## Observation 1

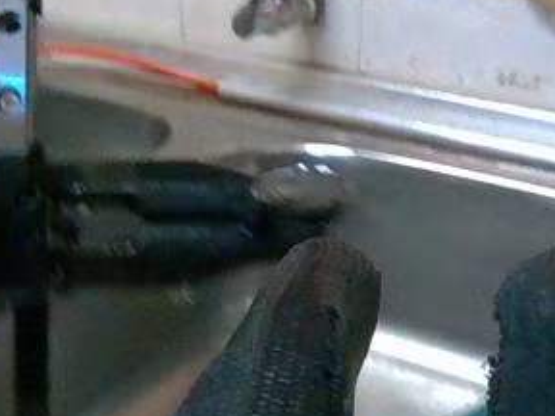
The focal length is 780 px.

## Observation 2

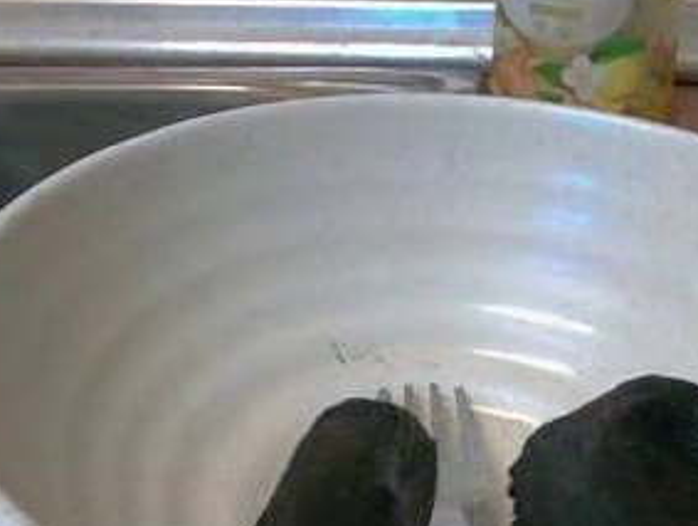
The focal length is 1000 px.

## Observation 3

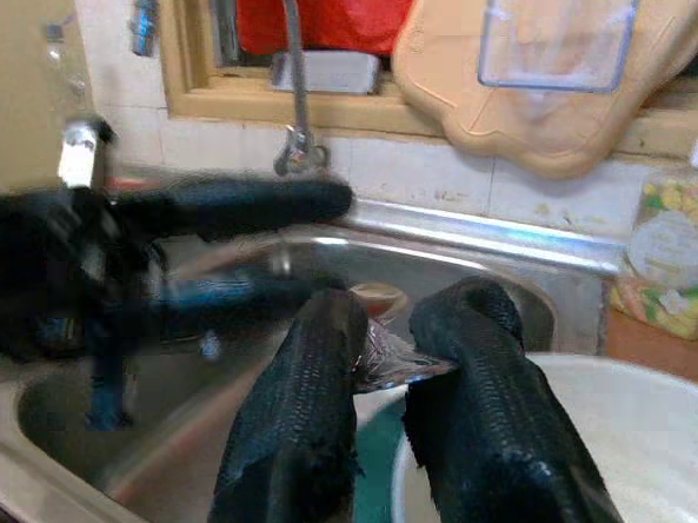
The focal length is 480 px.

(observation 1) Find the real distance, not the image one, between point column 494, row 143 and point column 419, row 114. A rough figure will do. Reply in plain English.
I'd say 7 centimeters.
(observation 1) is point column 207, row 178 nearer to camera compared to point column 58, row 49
yes
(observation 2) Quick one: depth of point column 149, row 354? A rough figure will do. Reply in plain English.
20 centimeters or so.
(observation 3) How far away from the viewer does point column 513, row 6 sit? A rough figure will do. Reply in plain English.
I'd estimate 44 centimeters.
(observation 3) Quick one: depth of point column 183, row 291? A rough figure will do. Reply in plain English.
Approximately 16 centimeters.
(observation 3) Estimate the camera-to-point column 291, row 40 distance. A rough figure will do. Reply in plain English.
About 56 centimeters from the camera.
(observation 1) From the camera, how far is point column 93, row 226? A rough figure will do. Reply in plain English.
Looks like 22 centimeters.
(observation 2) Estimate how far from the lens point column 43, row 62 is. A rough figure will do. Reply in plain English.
Point column 43, row 62 sits about 57 centimeters away.
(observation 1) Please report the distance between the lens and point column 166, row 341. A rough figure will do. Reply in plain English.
The depth is 54 centimeters.
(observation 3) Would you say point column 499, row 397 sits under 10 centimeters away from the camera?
yes
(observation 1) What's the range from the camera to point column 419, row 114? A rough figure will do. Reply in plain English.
The depth is 57 centimeters.
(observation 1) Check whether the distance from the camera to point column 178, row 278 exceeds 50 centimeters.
no
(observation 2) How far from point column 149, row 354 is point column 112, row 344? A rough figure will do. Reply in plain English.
I'd say 1 centimeter.
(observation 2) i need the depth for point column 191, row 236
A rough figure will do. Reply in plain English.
The depth is 21 centimeters.
